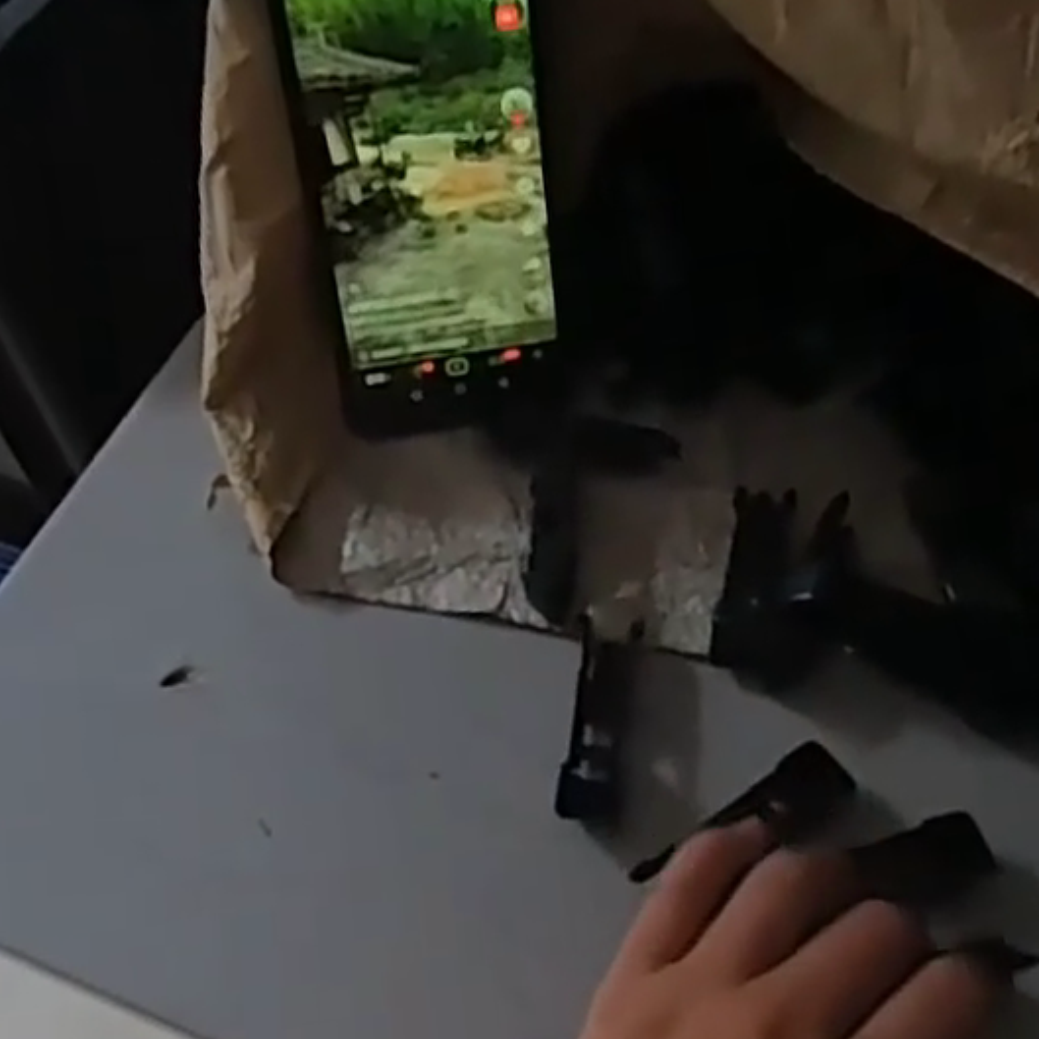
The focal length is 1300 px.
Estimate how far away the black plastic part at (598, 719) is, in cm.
39.0
